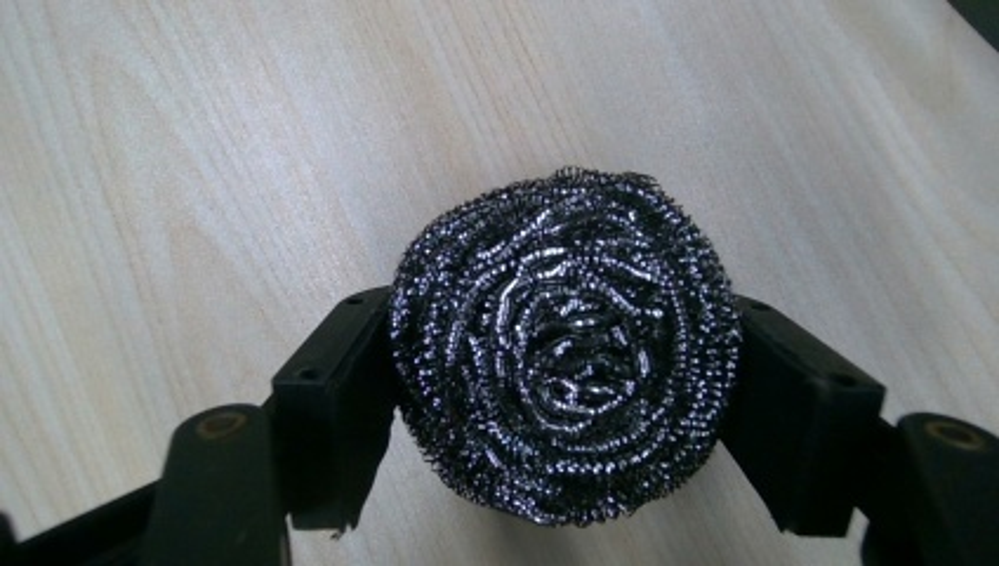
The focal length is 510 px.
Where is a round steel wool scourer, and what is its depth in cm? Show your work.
Pixel: (564, 319)
Edge pixels: (402, 399), (732, 300)
Apparent size = sqrt((732 - 402)^2 + (399 - 300)^2) = 345 px
Physical size ≈ 4.8 cm
Distance from the camera = focal length * physical size / apparent size = 510 * 4.8 / 345 = 7.1 cm
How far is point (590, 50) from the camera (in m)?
0.112
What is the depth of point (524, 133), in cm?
11.3
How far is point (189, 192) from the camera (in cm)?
11.8
